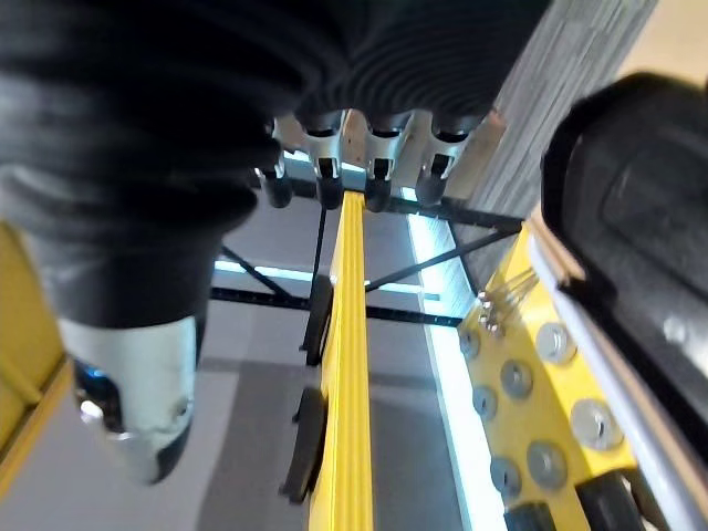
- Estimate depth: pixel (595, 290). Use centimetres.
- 29.3cm.
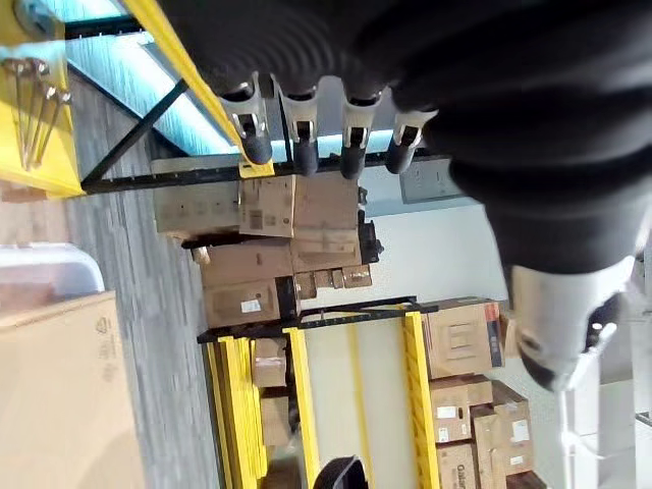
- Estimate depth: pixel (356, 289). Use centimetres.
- 193.9cm.
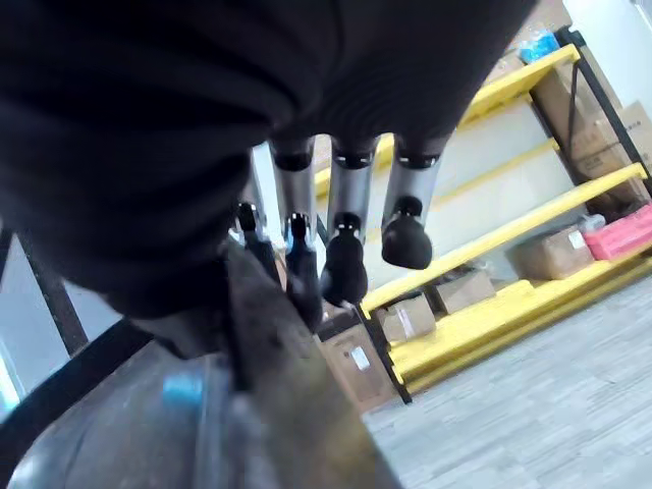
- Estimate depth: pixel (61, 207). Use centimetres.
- 6.5cm.
